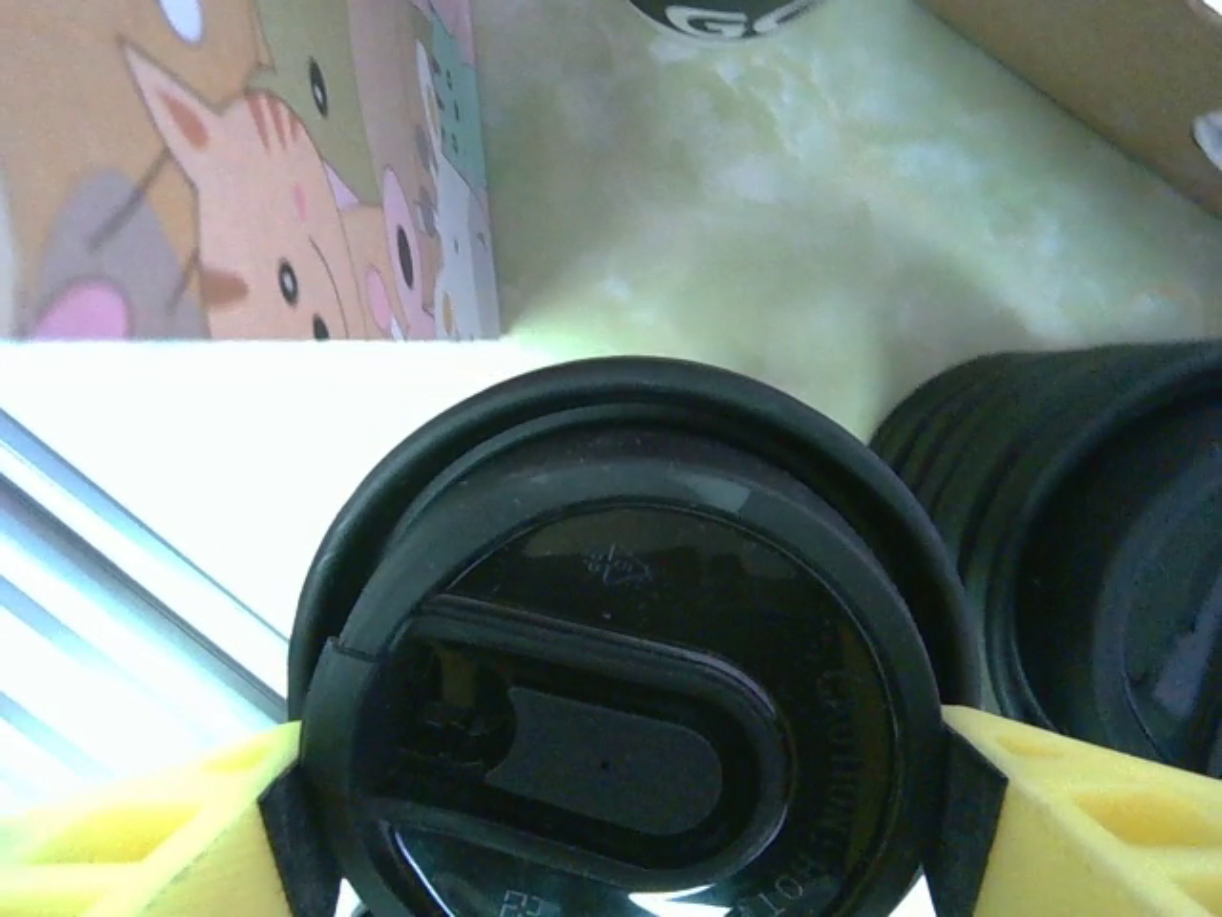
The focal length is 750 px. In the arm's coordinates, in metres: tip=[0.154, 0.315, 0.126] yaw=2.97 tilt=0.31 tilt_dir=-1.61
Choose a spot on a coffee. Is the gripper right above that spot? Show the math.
Coffee: at (631, 574)
Spot straight below the gripper: (630, 751)
Offset right in the image ~ 0.001 m
Offset up in the image ~ 0.025 m
Image right, in the arm's axes = (cos(yaw), sin(yaw)) = (cos(2.97), sin(2.97)) = (-0.985, 0.171)
Image up, in the arm's axes = (-sin(yaw), cos(yaw)) = (-0.171, -0.985)
Move = offset right * image right + offset up * image up = 0.001 * (-0.985, 0.171) + 0.025 * (-0.171, -0.985) = (-0.005, -0.024) m
Target = tip + move = (0.154, 0.315) + (-0.005, -0.024) = (0.149, 0.291) m
Length of the move = sqrt((-0.005)**2 + (-0.024)**2) = 0.025 m
Lined up (within 0.02 m)? 0.025 >= 0.02, so no
